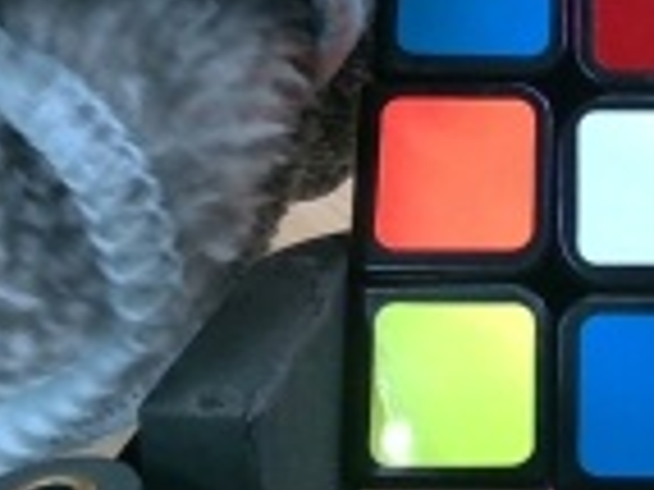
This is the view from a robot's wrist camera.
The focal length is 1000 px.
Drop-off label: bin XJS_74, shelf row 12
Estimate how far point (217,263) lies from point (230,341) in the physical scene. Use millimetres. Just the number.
26

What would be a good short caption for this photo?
Colourful puzzle cube beside grey fuzz

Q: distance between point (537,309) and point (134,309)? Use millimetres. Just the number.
46

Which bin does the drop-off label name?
Bin XJS_74

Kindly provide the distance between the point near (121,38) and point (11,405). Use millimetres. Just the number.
42

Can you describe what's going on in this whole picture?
This is a blurry close-up with a black-framed puzzle cube on the right, showing brightly coloured square stickers or tiles. On the left is something grey and fuzzy with a pale bluish ribbed band curving across it. A dark, angular block-like part sits at the bottom between them.

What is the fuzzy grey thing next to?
It is to the left of a black-framed object with colourful squares.

